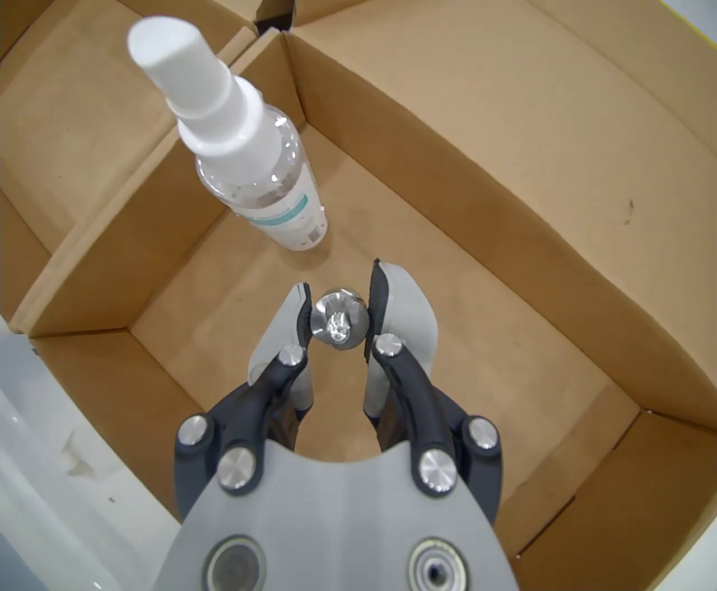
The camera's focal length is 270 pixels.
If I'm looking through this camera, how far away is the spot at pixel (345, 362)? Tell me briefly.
Maybe 181 mm.
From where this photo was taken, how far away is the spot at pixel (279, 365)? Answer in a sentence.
That's 84 mm.
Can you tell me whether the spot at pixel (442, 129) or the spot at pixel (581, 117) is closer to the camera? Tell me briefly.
The spot at pixel (442, 129), it seems.
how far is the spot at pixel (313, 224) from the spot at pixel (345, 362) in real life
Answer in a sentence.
My estimate is 94 mm.
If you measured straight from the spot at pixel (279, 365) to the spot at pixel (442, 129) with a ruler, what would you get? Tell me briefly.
Around 122 mm, point to point.
